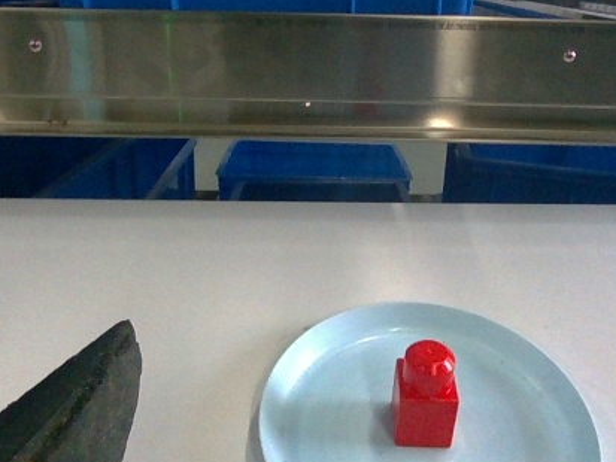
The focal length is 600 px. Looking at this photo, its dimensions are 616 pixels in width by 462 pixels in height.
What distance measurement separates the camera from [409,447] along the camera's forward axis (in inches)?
12.83

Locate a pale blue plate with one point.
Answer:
[322,437]

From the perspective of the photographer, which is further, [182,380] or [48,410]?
[182,380]

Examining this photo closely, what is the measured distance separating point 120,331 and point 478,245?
44.4 centimetres

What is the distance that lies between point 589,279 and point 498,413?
178 millimetres

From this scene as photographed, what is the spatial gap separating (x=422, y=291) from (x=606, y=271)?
15.8cm

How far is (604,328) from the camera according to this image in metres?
0.416

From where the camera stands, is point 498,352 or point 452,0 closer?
point 498,352

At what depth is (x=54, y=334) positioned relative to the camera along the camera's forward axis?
1.350 ft

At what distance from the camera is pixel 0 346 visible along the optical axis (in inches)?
15.83

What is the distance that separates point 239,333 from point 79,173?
49.1 cm

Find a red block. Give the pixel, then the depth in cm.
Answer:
(425,395), 31.2 cm

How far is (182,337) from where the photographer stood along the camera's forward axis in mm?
408

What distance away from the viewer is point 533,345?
1.214 ft

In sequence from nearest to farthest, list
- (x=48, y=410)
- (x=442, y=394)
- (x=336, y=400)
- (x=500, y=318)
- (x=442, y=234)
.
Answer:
1. (x=48, y=410)
2. (x=442, y=394)
3. (x=336, y=400)
4. (x=500, y=318)
5. (x=442, y=234)

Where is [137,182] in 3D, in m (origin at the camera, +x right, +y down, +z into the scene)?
(-0.288, -0.084, 1.025)

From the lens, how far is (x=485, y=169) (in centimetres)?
79.7

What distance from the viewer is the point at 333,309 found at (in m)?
0.432

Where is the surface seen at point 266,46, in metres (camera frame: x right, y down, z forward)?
(-0.031, -0.139, 0.444)
